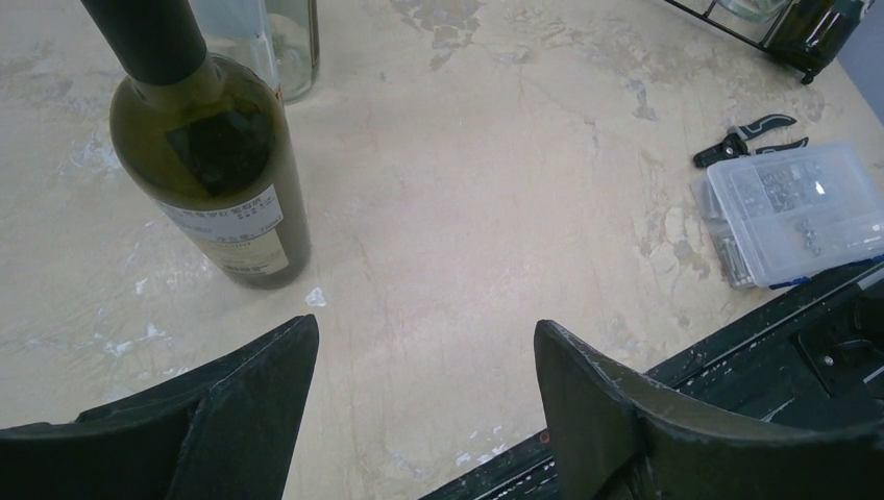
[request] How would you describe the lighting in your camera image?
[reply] The lighting is soft and somewhat dim, without harsh shadows on the tabletop.
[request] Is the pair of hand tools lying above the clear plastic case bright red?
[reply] No, the hand tool above the clear plastic case is black and grey.
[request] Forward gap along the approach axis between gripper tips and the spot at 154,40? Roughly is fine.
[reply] 6 cm
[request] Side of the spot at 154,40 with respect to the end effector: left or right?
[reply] left
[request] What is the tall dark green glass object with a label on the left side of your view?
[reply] It is a glass bottle that looks like a wine bottle.
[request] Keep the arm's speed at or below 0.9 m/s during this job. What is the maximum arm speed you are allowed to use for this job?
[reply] The maximum arm speed is 0.9 m/s.
